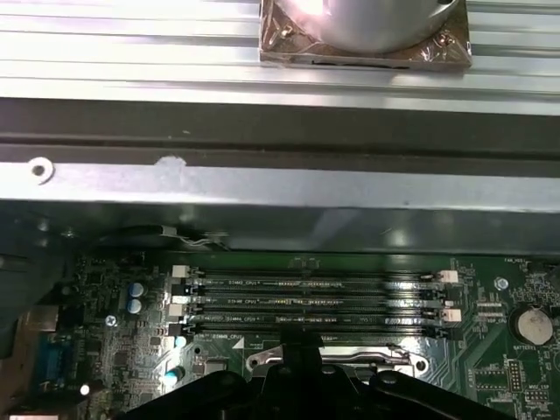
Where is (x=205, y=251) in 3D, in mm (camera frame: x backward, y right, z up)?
(-200, -42, -21)

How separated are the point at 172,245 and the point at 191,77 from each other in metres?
0.129

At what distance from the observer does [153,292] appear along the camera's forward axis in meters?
0.203

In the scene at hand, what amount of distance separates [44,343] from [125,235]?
0.085 m

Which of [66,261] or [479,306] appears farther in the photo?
[479,306]

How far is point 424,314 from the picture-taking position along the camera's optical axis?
200 mm

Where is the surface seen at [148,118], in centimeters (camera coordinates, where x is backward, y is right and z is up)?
(-6.3, -2.4, 1.8)

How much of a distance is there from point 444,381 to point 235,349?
0.121 m

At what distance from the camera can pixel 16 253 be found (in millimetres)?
130

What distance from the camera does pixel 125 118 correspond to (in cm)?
6.3

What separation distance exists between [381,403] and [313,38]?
0.246 metres

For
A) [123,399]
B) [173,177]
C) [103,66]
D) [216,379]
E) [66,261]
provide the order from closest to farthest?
[173,177]
[216,379]
[66,261]
[123,399]
[103,66]

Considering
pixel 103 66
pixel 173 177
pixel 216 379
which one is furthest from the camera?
pixel 103 66

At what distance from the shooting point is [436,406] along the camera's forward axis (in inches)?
3.73

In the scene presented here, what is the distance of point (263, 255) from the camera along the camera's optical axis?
0.684 feet

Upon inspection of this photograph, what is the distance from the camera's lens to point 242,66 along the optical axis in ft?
0.833

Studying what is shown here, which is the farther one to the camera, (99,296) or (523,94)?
(523,94)

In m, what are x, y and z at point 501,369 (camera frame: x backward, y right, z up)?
(-0.199, 0.129, -0.090)

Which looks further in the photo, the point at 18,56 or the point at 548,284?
the point at 18,56

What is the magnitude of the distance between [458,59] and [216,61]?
0.178 metres

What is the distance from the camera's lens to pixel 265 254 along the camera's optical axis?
0.208 meters

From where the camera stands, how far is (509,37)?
26.5 centimetres

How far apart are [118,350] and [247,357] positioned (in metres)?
0.074
